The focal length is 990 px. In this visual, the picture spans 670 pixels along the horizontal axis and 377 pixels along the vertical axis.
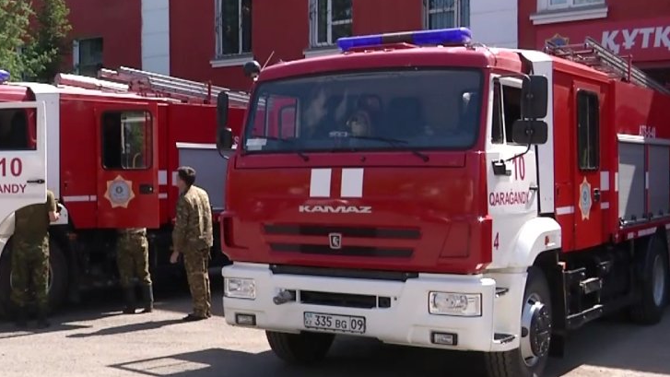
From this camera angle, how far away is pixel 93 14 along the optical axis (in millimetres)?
21951

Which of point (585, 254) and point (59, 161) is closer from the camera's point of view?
point (585, 254)

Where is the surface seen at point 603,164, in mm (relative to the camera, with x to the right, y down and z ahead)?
(2496, -221, 9455)

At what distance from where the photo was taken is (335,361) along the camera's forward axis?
29.7 feet

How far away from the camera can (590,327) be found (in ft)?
37.1

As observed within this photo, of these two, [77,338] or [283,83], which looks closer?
[283,83]

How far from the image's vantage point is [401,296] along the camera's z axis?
6.99m

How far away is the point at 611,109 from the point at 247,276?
4178 millimetres

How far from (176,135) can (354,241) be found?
6116 mm

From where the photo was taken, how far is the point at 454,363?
9029mm

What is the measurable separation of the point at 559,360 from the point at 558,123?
7.82ft

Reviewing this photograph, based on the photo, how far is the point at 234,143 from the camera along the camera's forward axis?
9.07 meters

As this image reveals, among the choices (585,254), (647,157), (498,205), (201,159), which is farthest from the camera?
(201,159)

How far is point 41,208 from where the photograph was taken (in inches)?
412

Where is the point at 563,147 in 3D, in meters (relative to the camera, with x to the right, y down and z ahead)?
(1.91, -0.34, 8.47)

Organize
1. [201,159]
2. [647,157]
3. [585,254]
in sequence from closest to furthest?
1. [585,254]
2. [647,157]
3. [201,159]

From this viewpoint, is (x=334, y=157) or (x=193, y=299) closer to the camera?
(x=334, y=157)

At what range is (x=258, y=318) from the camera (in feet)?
25.0

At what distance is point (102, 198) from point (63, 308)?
1531mm

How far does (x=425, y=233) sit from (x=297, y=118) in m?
1.46

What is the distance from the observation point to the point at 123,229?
11747 millimetres

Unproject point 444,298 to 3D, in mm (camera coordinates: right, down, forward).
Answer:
(757, 760, 6915)

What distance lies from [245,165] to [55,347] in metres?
3.25
